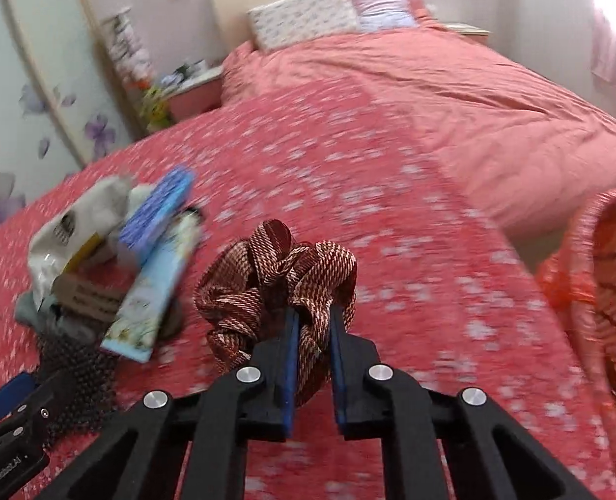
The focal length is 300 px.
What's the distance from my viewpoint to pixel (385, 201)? 7.9 in
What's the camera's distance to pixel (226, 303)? 5.1 in
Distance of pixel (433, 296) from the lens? 5.9 in
